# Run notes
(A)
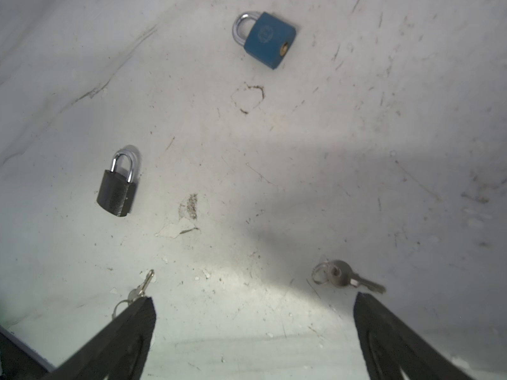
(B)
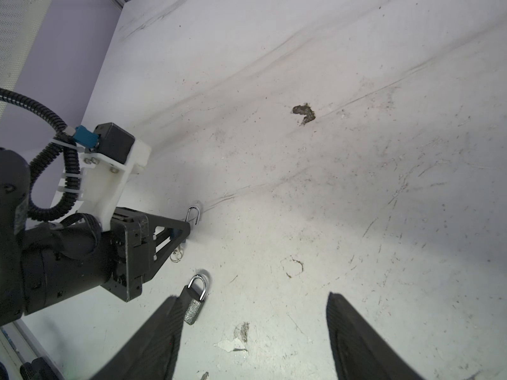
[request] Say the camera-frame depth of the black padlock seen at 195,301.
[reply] 25.8 cm
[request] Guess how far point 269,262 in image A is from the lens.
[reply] 14.2 cm
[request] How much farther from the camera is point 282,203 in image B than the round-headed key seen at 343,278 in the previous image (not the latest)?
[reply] 12.3 cm
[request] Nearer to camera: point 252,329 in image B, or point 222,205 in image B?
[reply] point 252,329 in image B
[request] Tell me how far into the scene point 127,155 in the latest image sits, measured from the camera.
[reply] 20.6 cm
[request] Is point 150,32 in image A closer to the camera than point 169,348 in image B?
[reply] no
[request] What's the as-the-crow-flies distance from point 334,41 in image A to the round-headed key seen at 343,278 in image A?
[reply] 13.2 cm
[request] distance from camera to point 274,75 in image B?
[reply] 29.0 cm
